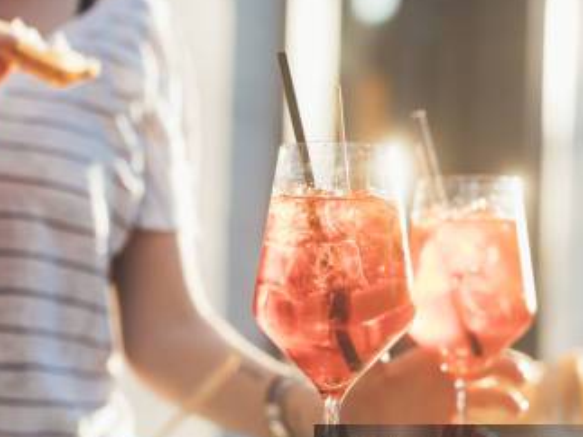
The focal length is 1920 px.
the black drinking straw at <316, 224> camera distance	1.05 meters.
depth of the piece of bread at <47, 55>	1.23 meters.
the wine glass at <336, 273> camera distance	1.04 meters.
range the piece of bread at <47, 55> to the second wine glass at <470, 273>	0.31 meters.
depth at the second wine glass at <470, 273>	1.26 meters.
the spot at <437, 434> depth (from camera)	1.19 meters.
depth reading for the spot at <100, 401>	1.47 meters.
